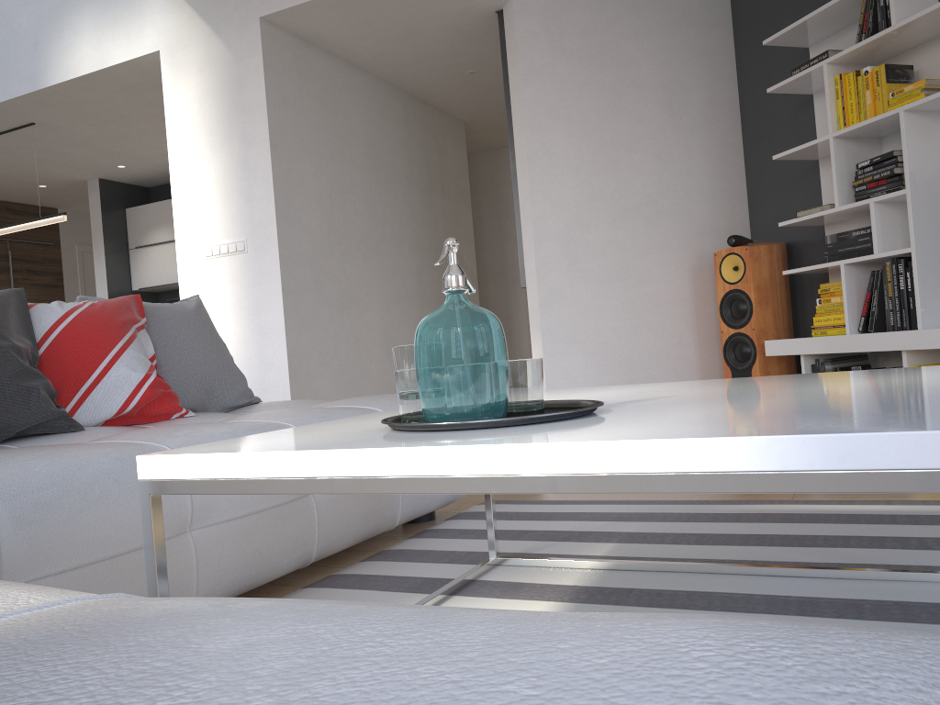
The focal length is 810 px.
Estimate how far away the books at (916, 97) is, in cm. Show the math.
Endpoints: (888, 107), (939, 90)
Physical span ≈ 23.7 cm
Span in the image = √((939 - 888)² + (107 - 90)²) = 54 px
Distance = focal length · physical span / span in the image = 810 · 23.7 / 54 = 355.5 cm
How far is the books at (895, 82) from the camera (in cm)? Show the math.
Endpoints: (885, 64), (885, 111)
Physical span ≈ 21.3 cm
Span in the image = 111 - 64 = 47 px
Distance = focal length · physical span / span in the image = 810 · 21.3 / 47 = 367.1 cm
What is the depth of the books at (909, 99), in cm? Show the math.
Endpoints: (887, 108), (937, 89)
Physical span ≈ 23.1 cm
Span in the image = √((937 - 887)² + (108 - 89)²) = 53 px
Distance = focal length · physical span / span in the image = 810 · 23.1 / 53 = 353.0 cm
